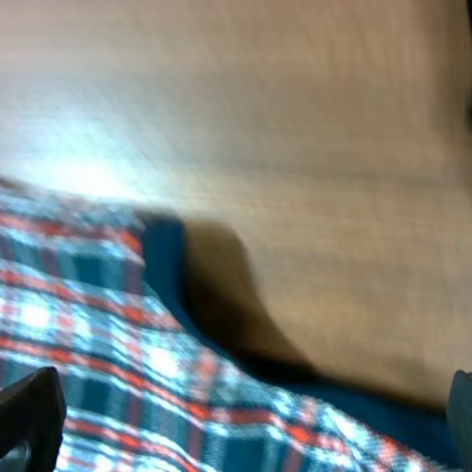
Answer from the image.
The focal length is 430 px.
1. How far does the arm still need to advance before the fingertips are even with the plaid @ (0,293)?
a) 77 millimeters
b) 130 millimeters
b
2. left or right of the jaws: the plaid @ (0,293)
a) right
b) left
b
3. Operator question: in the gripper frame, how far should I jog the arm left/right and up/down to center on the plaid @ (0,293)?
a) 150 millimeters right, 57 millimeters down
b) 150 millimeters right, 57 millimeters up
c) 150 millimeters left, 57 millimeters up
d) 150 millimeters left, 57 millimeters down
d
